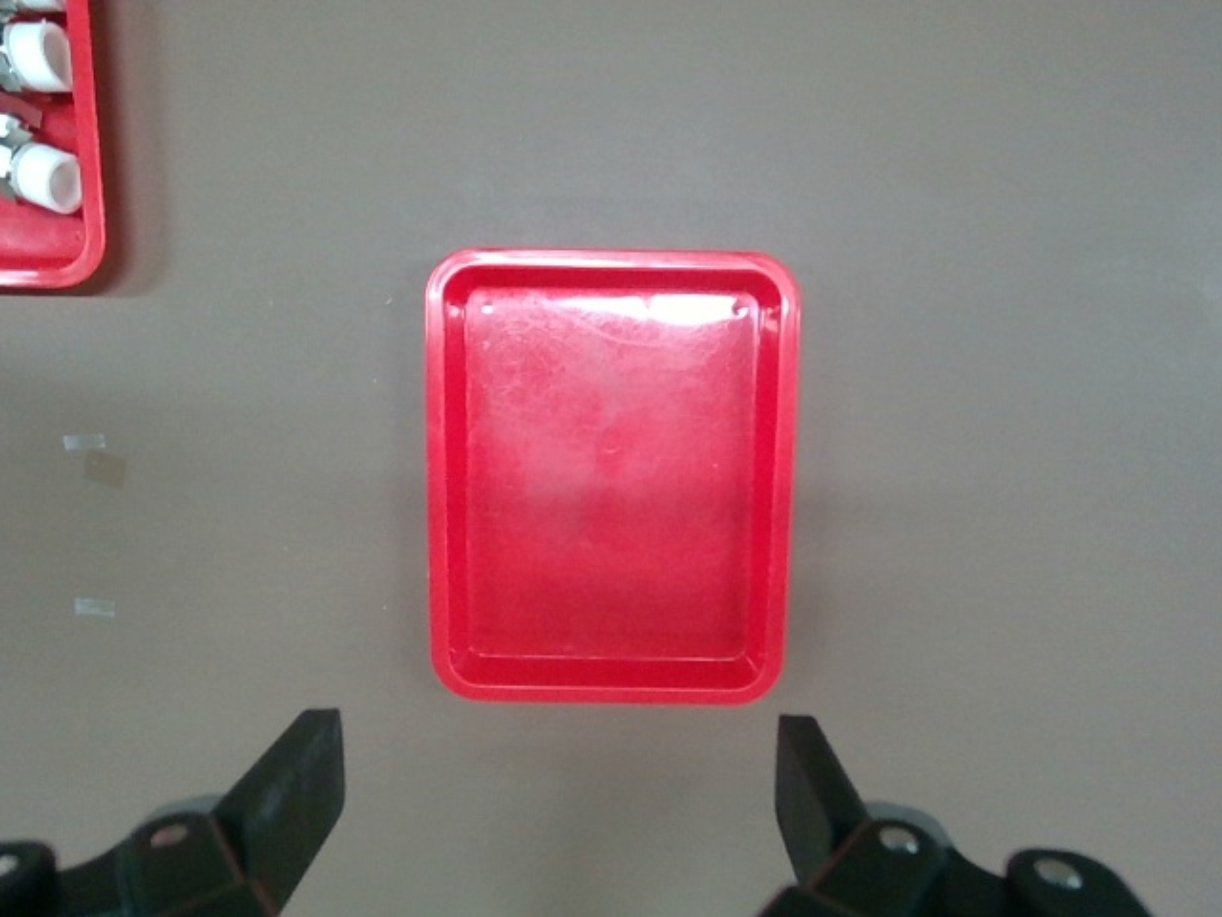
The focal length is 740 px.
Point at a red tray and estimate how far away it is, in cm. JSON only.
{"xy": [611, 480], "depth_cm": 56.4}
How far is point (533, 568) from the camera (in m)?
0.57
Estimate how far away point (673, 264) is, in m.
0.52
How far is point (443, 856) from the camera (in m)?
0.61
